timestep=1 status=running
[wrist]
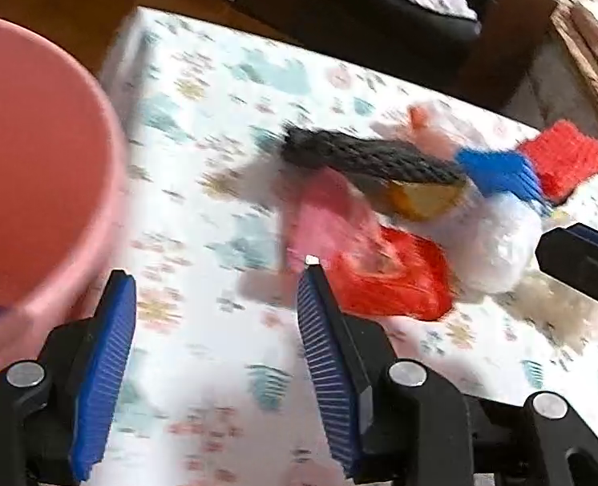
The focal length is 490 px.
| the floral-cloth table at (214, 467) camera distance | 175 mm. |
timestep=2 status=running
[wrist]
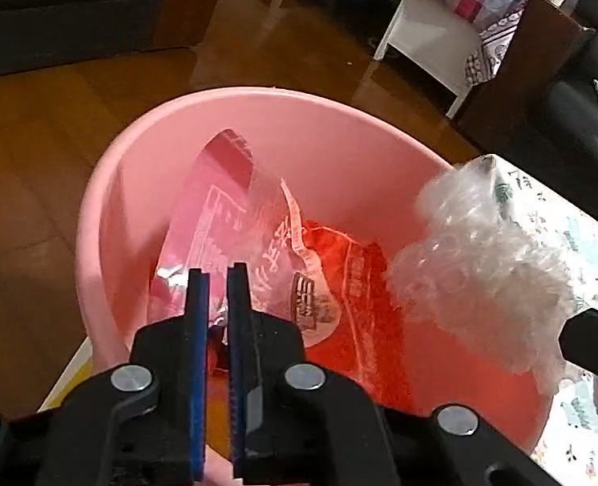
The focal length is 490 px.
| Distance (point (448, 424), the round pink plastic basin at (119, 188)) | 154 mm. |
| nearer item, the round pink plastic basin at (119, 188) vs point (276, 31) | The round pink plastic basin at (119, 188). |
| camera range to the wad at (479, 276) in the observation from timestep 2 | 165 mm. |
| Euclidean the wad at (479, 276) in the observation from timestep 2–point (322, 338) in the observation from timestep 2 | 58 mm. |
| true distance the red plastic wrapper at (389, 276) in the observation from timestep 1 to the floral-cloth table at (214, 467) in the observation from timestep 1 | 130 mm. |
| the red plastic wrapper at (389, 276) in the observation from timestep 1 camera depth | 254 mm. |
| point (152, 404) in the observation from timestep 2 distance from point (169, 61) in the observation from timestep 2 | 1257 mm. |
